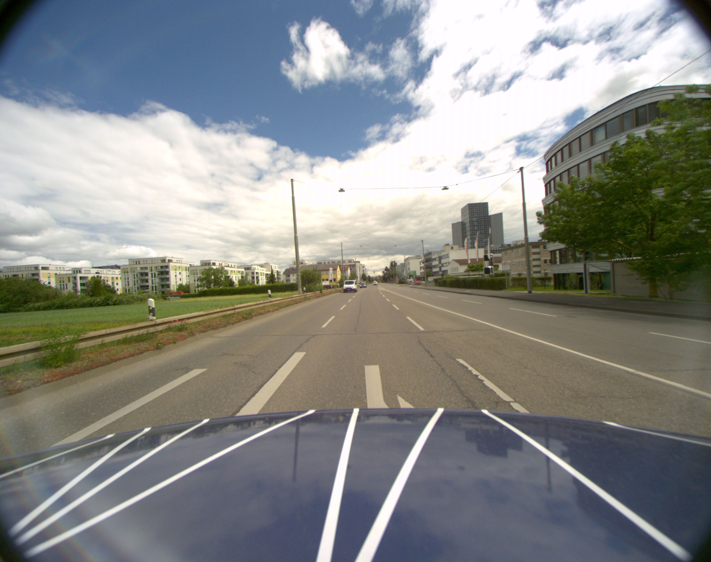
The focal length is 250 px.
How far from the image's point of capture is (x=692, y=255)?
11112mm

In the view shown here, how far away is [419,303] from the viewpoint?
1751 centimetres

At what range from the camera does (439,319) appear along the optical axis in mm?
10276

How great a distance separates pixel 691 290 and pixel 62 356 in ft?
79.1

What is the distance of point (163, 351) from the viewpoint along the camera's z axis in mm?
5854

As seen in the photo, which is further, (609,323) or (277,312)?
(277,312)

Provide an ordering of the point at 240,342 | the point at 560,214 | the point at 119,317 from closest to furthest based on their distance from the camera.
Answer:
the point at 240,342
the point at 560,214
the point at 119,317

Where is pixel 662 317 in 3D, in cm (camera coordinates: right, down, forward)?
(1092, 119, 893)

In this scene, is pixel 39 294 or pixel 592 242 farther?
pixel 39 294

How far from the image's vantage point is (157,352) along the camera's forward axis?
18.8ft

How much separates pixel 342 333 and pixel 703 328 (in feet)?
35.4

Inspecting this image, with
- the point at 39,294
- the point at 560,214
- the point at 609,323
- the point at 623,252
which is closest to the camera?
the point at 609,323

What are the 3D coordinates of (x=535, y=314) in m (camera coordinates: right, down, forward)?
(7.91, 1.36, 11.06)

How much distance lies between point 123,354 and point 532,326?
1145 cm

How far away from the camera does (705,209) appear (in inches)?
395

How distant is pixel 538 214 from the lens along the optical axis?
59.5ft

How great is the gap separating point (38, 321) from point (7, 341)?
647 inches

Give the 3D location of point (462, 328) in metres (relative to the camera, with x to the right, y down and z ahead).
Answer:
(3.58, 1.50, 8.44)

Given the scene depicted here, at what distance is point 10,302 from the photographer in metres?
65.5

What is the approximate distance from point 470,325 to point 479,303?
29.2 feet

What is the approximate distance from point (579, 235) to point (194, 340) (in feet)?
67.1

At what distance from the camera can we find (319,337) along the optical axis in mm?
7779

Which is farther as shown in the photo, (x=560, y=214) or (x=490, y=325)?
(x=560, y=214)
